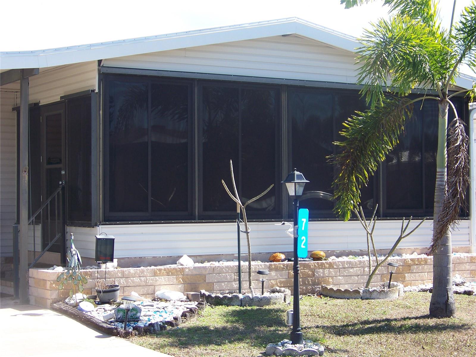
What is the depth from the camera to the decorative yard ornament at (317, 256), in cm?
1440.0
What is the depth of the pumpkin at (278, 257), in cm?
1410.0
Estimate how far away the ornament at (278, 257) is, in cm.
1410.0
